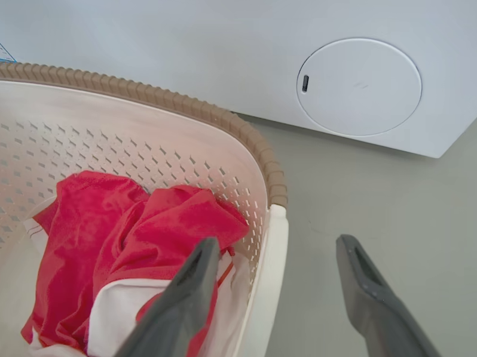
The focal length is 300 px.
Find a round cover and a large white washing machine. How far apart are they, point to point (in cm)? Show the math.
Round cover: at (359, 87), depth ≈ 24.0 cm
Large white washing machine: at (248, 39), depth ≈ 22.7 cm
Offset across the image ≈ 9.5 cm
Depth offset = 24.0 − 22.7 = 1.3 cm
Total distance = √(offset across the image² + depth offset²) = √(9.5² + 1.3²) = 9.6 cm
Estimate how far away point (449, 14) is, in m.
0.17
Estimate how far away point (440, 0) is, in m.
0.16
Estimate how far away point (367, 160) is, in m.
0.34
